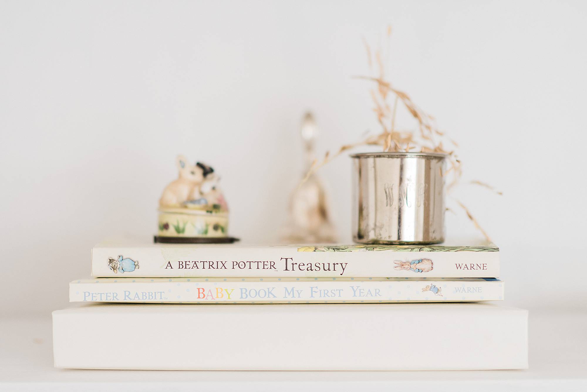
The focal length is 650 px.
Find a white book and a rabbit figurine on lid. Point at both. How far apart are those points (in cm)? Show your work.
White book: at (292, 335), depth ≈ 37.2 cm
Rabbit figurine on lid: at (193, 207), depth ≈ 44.2 cm
Gap across the image ≈ 9.8 cm
Depth gap = 44.2 - 37.2 = 7.0 cm
Distance = √(gap across the image² + depth gap²) = √(9.8² + 7.0²) = 12.0 cm
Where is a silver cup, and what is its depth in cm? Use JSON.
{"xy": [398, 197], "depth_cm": 41.3}
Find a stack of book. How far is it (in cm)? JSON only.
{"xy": [292, 309], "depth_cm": 37.7}
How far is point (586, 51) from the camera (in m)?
0.553
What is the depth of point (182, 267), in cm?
38.8
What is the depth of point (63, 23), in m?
0.547
